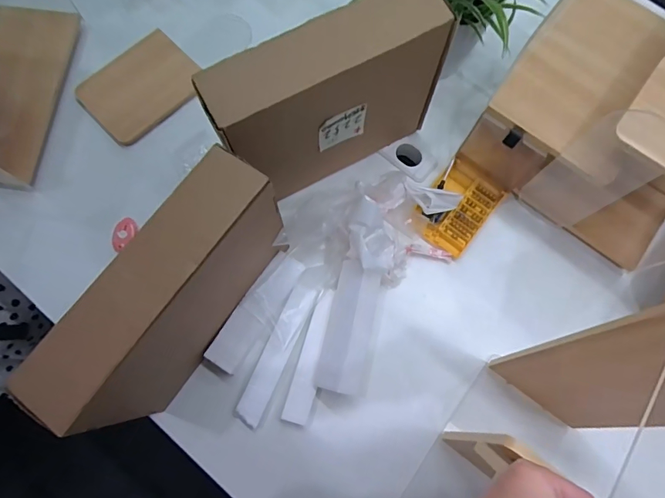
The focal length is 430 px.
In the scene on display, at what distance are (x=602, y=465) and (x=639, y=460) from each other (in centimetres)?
5.6

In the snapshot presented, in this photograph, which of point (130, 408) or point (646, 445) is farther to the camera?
point (646, 445)

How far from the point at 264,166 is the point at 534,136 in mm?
381

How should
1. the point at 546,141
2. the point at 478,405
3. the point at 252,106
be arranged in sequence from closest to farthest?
the point at 252,106 < the point at 546,141 < the point at 478,405

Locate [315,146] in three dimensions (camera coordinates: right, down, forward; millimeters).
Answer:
(-24, -152, 631)

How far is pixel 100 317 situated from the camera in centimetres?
42.9

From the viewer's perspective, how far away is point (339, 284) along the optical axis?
0.691 m

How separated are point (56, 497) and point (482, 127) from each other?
153.9 cm

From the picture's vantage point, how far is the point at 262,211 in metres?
0.508

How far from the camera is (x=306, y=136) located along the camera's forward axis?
606 millimetres

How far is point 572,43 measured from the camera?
652 mm

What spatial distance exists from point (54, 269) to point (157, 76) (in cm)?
41.1

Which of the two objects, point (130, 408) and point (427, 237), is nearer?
point (130, 408)

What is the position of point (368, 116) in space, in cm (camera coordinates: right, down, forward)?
(5.5, -20.2, 65.5)

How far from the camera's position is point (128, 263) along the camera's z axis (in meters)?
0.437

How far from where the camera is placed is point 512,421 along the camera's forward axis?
672 mm

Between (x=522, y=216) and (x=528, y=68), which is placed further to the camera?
(x=522, y=216)

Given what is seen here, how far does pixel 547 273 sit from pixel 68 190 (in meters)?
0.862

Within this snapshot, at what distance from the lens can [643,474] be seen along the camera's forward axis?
645mm

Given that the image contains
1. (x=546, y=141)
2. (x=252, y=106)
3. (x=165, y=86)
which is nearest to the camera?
(x=252, y=106)

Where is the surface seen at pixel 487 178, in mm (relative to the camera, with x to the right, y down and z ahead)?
(270, -123, 746)

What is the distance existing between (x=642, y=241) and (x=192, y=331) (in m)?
0.726

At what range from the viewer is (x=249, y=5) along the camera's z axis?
2.787 ft
